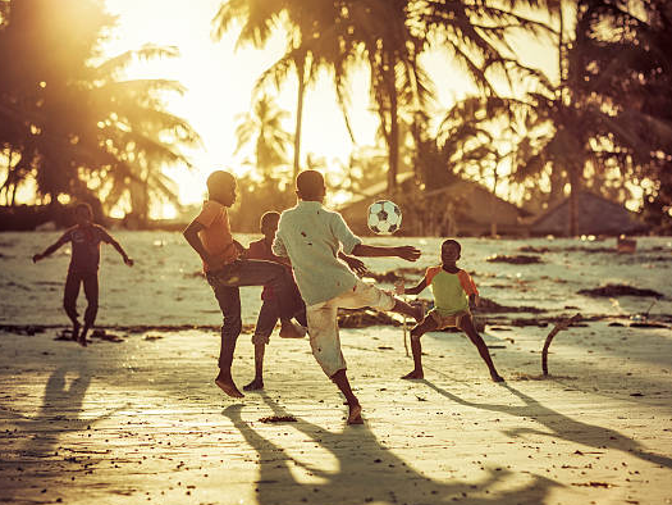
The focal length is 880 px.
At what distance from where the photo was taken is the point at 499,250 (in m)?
22.1

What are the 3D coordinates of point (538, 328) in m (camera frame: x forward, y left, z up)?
(12.85, -2.98, -1.12)

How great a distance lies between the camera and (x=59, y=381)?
7783mm

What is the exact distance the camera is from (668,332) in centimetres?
1226

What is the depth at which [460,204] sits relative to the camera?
38.4 meters

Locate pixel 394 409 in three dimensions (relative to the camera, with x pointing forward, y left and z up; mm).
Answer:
(6433, -433, -1152)

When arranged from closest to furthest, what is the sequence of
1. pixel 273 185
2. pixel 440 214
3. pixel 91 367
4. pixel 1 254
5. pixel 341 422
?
pixel 341 422 → pixel 91 367 → pixel 1 254 → pixel 440 214 → pixel 273 185

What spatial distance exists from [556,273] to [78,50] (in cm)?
1741

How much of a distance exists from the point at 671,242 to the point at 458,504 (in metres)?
21.6

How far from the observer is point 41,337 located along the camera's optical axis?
1145 centimetres

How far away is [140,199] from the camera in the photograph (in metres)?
52.3

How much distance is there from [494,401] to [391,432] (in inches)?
61.6

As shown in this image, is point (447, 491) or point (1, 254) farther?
point (1, 254)

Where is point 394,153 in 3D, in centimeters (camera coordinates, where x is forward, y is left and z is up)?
(2708, -182, 307)

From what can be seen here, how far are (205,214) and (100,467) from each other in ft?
7.84

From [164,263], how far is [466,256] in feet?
23.7

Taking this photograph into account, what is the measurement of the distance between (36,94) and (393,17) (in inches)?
459

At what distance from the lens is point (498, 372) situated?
28.6 ft

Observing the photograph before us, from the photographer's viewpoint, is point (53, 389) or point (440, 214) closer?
point (53, 389)

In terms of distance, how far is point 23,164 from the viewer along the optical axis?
2801 centimetres

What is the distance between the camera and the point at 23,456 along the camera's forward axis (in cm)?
480

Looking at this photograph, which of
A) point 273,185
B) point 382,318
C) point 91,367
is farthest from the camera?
point 273,185

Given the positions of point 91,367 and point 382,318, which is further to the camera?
point 382,318
